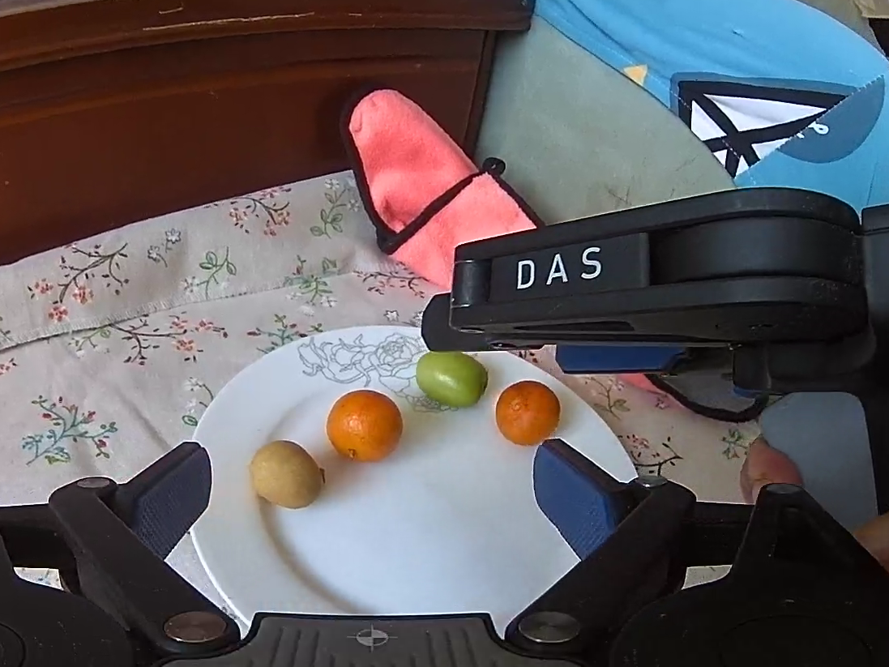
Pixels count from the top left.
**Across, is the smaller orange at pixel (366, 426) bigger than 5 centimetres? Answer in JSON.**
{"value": false}

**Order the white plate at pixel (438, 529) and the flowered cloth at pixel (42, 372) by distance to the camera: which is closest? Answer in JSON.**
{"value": "white plate"}

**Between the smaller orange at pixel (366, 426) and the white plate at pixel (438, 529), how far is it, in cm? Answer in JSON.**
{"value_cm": 5.4}

